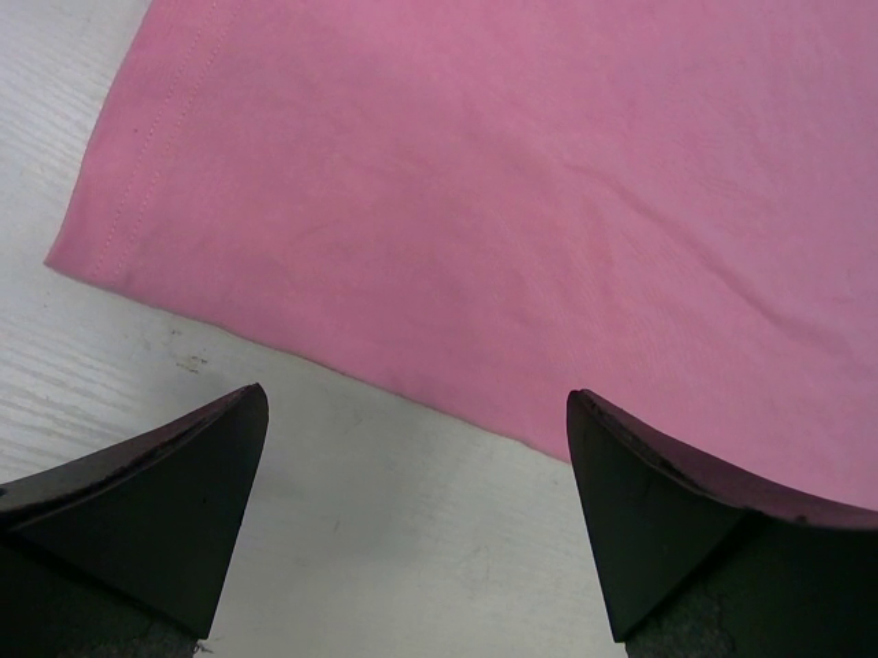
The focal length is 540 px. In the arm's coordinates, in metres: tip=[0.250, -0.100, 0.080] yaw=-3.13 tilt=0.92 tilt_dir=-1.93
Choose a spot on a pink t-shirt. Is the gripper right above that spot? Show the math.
Pink t-shirt: at (483, 206)
Where the gripper would land: (355, 372)
Offset right in the image ~ 0.053 m
Offset up in the image ~ 0.066 m
Image right, in the arm's axes = (cos(yaw), sin(yaw)) = (cos(-3.13), sin(-3.13)) = (-1.000, -0.012)
Image up, in the arm's axes = (-sin(yaw), cos(yaw)) = (0.012, -1.000)
Move = offset right * image right + offset up * image up = 0.053 * (-1.000, -0.012) + 0.066 * (0.012, -1.000) = (-0.052, -0.067) m
Goal = tip + move = (0.250, -0.100) + (-0.052, -0.067) = (0.198, -0.167) m
Distance to move = sqrt((-0.052)**2 + (-0.067)**2) = 0.085 m
Lined up (within 0.02 m)? 0.085 >= 0.02, so no
